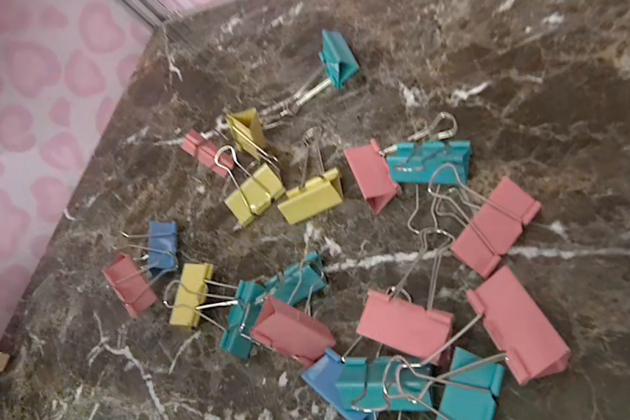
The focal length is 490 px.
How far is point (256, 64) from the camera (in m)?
0.545
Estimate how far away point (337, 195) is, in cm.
37.7
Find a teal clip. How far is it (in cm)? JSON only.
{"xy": [415, 161], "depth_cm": 31.7}
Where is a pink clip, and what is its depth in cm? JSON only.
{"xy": [523, 332], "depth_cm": 24.6}
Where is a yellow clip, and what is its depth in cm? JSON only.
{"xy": [317, 194], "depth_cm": 38.1}
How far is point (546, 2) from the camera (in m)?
0.345
